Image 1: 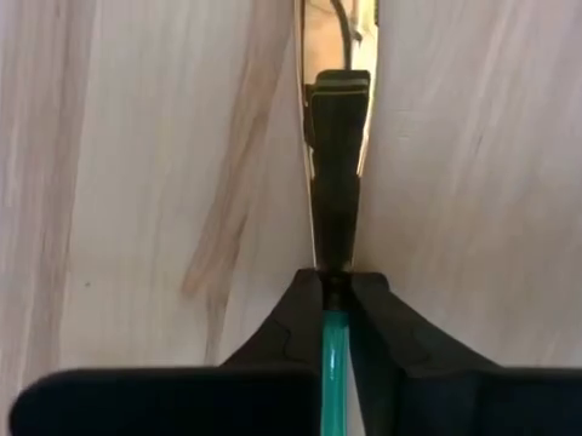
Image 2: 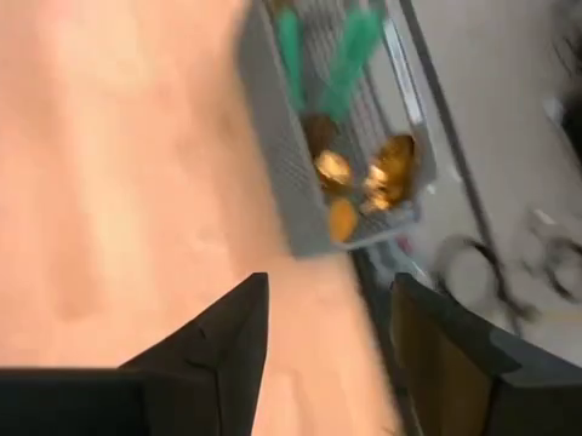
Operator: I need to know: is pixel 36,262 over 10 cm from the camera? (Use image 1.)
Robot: No.
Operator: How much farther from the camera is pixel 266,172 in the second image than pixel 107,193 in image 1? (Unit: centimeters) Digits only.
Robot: 42.1
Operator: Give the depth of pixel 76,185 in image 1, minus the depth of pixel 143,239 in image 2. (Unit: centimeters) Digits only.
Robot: -36.2
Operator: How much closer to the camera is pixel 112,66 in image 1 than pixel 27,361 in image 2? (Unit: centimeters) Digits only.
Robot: 30.9
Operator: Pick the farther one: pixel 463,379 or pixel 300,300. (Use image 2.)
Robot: pixel 300,300
